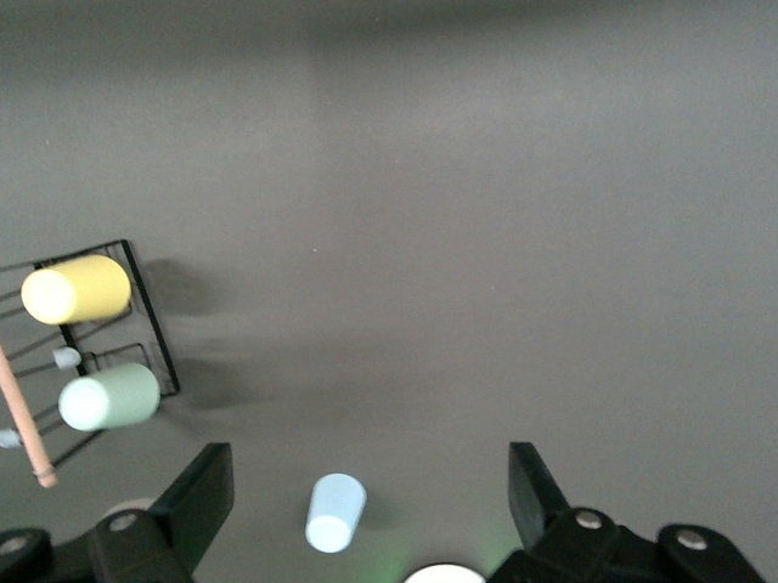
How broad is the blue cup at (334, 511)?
Just about 7.4 centimeters.
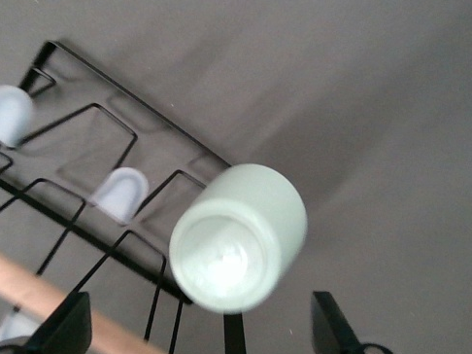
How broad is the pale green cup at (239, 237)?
Just about 5.4 centimeters.
